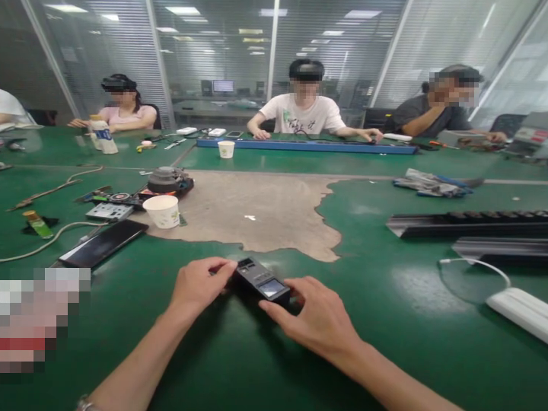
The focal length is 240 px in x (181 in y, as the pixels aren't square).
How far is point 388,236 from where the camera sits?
598 mm

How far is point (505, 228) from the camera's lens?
61.6 cm

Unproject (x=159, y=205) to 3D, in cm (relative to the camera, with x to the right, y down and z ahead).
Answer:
(-26.0, 0.1, 50.9)

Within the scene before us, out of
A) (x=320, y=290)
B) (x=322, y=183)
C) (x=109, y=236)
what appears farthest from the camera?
(x=322, y=183)

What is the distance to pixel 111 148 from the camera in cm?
103.0

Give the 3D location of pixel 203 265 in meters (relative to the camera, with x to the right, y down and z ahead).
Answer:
(-0.108, 0.119, 0.354)

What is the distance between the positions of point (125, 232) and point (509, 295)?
73.6cm

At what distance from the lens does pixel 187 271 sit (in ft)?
1.11

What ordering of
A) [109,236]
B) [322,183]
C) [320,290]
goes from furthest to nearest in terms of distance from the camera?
[322,183], [109,236], [320,290]

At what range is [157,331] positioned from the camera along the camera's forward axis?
26.3 cm

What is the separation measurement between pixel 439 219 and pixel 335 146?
763mm

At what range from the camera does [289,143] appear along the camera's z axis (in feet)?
4.00

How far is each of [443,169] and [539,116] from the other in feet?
2.11

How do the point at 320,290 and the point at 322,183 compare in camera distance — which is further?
the point at 322,183

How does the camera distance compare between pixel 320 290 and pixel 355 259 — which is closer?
pixel 320 290

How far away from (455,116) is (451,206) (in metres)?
1.54

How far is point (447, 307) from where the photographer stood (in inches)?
17.08

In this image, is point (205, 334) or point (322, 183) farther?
point (322, 183)

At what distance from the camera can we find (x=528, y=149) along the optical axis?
1436mm

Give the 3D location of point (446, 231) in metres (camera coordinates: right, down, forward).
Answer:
(0.399, 0.078, 0.600)

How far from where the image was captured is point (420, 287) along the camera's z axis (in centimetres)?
47.2

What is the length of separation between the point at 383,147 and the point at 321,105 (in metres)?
0.67

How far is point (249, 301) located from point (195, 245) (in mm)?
184
